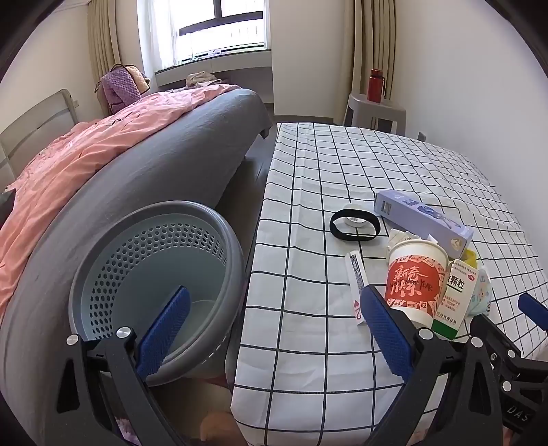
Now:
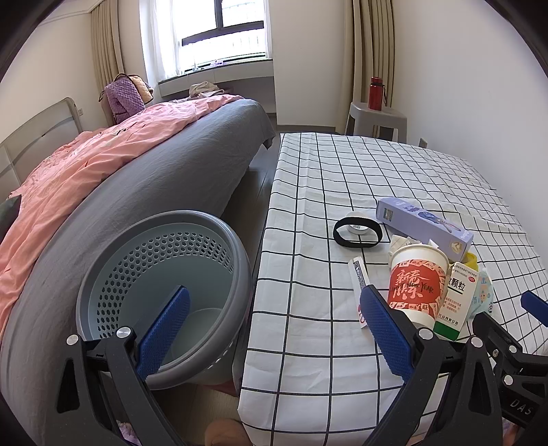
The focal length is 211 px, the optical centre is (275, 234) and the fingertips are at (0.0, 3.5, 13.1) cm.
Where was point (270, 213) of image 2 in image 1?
[265, 203]
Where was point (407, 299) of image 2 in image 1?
[405, 296]
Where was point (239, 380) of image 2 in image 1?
[232, 377]
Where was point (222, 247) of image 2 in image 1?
[215, 239]
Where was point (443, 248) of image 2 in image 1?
[443, 244]
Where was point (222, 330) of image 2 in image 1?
[215, 324]
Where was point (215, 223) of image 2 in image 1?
[209, 215]
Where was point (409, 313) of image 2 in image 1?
[408, 312]
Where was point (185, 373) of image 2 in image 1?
[181, 368]
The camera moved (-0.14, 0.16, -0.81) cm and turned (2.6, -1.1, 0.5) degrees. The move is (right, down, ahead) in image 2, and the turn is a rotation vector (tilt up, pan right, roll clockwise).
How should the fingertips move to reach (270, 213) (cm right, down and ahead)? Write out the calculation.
Match in image 1: (265, 203)
Lens distortion: small
Without the rotation = (265, 203) rotated by (-2.6, 1.1, -0.5) degrees = (269, 213)
Parallax in x = 269 - 270 = -1 px, too small to triangulate
Depth by eye: about 29.9 cm
Right of the camera = (x - centre x) * depth / focal length = (270 - 275) * 29.9 / 211 = -0.7 cm
Down from the camera = (y - centre y) * depth / focal length = (213 - 234) * 29.9 / 211 = -3.0 cm
From the fingertips = (right, down, depth) - fingertips = (-0.7, -3.0, 29.9) - (0.0, 3.5, 13.1) = (-0.7, -6.5, 16.8) cm
Between the fingers? no
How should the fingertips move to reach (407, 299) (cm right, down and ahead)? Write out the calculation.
Match in image 1: (405, 296)
Lens distortion: too large to triangulate
Depth by eye: about 15.5 cm
Right of the camera: about 11.8 cm
Down from the camera: about 5.8 cm
From the fingertips = (right, down, depth) - fingertips = (11.8, 5.8, 15.5) - (0.0, 3.5, 13.1) = (11.8, 2.3, 2.4) cm
Between the fingers? no
